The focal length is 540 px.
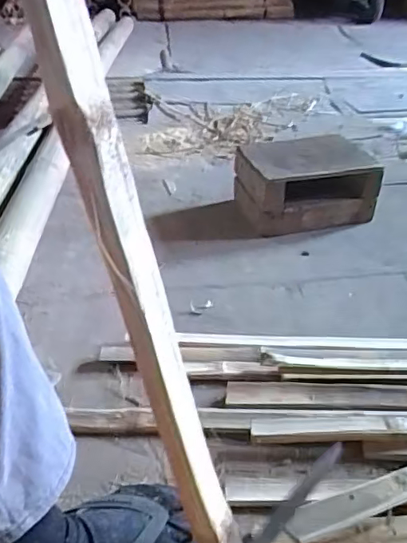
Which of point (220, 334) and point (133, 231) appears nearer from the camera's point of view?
point (133, 231)

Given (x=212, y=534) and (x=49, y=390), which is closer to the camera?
(x=212, y=534)

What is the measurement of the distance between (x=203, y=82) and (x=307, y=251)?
144.6 cm

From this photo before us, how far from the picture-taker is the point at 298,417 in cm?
70.2

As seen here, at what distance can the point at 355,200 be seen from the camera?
1.184 meters

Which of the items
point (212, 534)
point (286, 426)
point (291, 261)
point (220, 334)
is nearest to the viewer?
point (212, 534)

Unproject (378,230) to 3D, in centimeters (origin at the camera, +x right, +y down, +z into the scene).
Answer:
(37.8, -8.8, 117.6)

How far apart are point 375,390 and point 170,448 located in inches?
19.98

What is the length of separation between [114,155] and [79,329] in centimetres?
65.2

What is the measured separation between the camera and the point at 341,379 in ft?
2.501

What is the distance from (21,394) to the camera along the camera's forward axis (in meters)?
0.478

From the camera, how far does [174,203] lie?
4.371 ft

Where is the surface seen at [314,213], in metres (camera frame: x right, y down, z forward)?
(0.238, -0.123, 1.168)

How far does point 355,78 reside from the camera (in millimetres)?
2410

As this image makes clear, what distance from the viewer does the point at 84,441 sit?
0.700 metres

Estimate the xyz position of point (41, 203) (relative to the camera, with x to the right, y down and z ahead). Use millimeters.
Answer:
(-344, -144, 1155)

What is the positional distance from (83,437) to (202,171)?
93.5cm

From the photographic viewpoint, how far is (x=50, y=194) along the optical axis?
119.5 cm

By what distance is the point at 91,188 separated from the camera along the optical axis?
26.6cm

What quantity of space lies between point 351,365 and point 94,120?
0.637 meters

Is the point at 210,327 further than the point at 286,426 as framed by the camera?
Yes

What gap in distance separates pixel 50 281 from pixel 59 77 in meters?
0.812

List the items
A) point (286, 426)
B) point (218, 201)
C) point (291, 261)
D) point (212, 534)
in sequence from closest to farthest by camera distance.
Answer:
1. point (212, 534)
2. point (286, 426)
3. point (291, 261)
4. point (218, 201)
